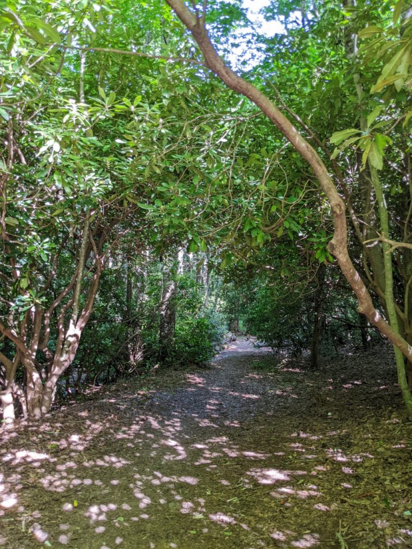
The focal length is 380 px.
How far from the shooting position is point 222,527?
2969 millimetres

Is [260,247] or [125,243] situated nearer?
[260,247]

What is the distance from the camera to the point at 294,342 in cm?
1118

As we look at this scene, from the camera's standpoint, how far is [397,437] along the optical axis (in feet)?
12.4

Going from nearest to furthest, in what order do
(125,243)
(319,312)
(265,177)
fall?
(265,177) → (125,243) → (319,312)

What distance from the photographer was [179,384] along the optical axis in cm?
827

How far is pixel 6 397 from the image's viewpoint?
211 inches

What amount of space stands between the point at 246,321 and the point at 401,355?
977 centimetres

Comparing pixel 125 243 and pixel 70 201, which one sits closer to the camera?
pixel 70 201

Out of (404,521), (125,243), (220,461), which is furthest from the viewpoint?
(125,243)

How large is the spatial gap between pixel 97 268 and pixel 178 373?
450 centimetres

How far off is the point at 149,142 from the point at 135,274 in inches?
232

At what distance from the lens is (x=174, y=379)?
8734mm

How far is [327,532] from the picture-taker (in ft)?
8.86

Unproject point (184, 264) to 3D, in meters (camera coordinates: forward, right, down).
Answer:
(10.95, -0.62, -0.29)

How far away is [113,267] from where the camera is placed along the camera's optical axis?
29.5 ft

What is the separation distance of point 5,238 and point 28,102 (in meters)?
1.59

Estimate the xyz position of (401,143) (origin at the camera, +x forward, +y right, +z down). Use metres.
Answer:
(4.77, 2.47, -1.66)

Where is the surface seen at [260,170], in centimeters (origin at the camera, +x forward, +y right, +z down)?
(440, 64, -121)

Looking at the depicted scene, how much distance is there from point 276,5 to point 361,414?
19.7ft

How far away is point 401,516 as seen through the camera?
265 cm

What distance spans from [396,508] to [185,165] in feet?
11.4

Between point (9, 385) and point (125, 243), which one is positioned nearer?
point (9, 385)
